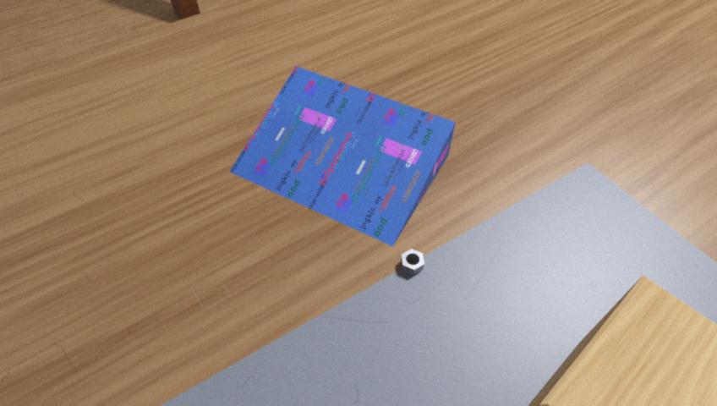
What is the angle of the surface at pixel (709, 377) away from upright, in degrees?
90
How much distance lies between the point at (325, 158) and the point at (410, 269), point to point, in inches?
3.0
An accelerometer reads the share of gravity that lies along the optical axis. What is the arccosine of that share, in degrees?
38
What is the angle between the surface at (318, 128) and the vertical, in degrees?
71
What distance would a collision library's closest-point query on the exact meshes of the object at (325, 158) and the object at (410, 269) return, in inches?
0.3
